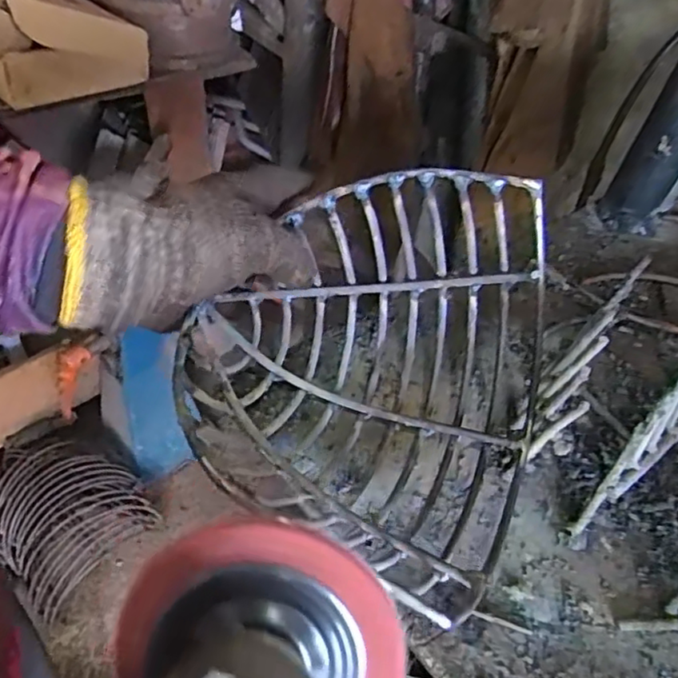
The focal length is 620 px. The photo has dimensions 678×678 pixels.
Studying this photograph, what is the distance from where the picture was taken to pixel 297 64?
3.536 ft

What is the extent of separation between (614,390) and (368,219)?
217 millimetres

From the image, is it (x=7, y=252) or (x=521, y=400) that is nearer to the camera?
(x=7, y=252)

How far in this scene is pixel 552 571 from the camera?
1.113 ft

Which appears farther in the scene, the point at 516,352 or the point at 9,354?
the point at 9,354

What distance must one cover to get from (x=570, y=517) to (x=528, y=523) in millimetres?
26

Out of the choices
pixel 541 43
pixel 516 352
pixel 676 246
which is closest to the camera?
pixel 516 352

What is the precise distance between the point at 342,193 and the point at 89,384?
3.513 feet

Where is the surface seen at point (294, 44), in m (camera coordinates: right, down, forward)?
(-0.075, -0.501, 1.049)

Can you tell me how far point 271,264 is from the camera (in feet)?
1.11

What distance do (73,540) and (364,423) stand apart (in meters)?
0.94

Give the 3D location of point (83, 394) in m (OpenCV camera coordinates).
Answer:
(-0.541, 0.118, 1.306)

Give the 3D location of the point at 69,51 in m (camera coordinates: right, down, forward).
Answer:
(-0.354, -0.377, 0.810)

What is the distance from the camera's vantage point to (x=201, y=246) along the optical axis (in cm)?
31.0

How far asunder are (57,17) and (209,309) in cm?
69.1

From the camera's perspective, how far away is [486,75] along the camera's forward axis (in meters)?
1.13

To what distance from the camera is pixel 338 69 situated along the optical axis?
94.0 centimetres

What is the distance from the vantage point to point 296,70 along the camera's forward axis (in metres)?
1.09

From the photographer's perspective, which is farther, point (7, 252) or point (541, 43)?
point (541, 43)

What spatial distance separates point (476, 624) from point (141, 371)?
3.288ft

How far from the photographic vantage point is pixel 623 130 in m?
0.88

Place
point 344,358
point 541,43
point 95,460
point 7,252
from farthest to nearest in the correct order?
point 95,460
point 541,43
point 344,358
point 7,252

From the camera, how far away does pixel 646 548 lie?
358 mm
